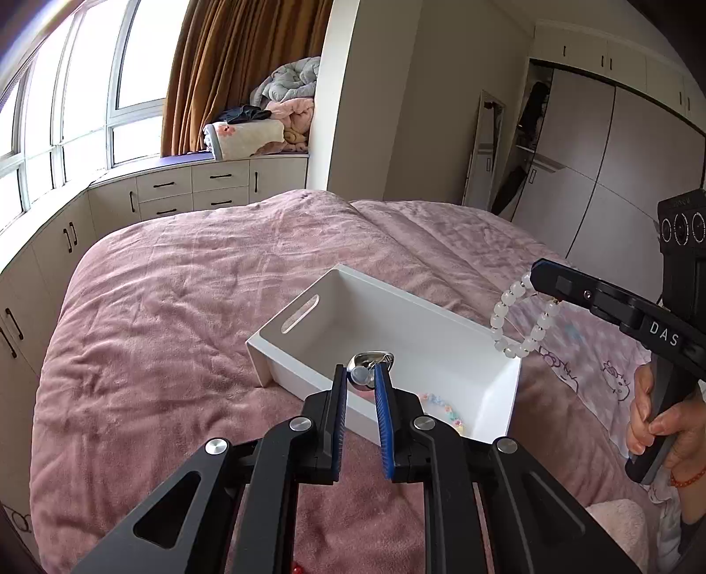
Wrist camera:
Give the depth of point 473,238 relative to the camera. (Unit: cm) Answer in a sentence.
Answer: Relative to the camera, point 473,238 sits at a depth of 89.3cm.
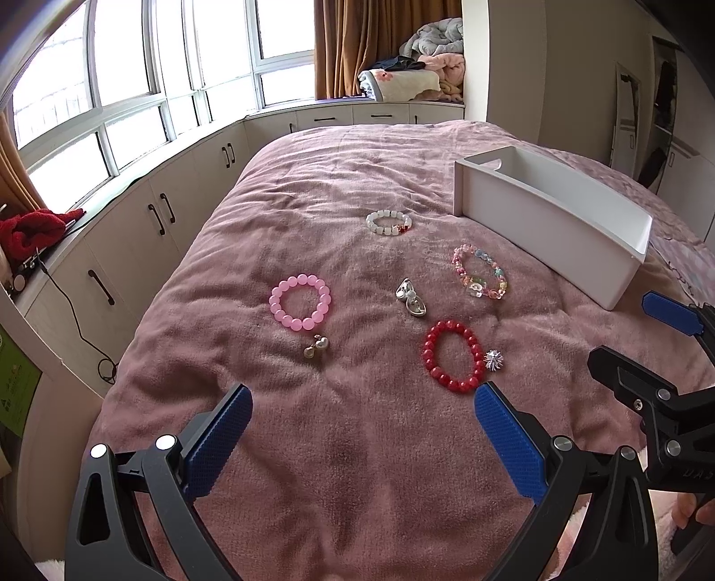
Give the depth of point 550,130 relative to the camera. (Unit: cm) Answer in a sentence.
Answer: Relative to the camera, point 550,130 sits at a depth of 117.0cm.
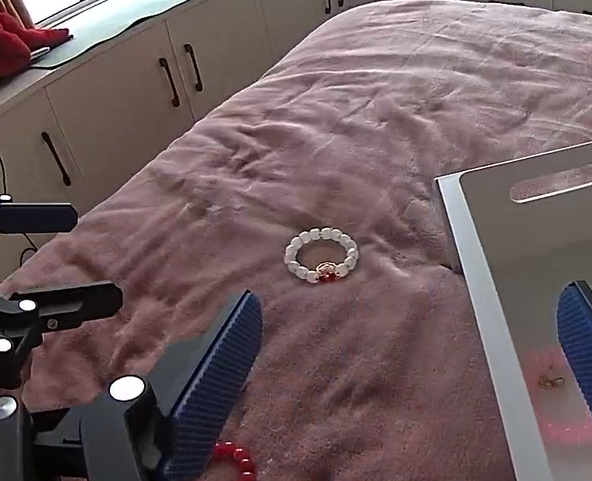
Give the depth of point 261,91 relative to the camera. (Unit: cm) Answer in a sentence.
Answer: Relative to the camera, point 261,91 sits at a depth of 68.0cm.
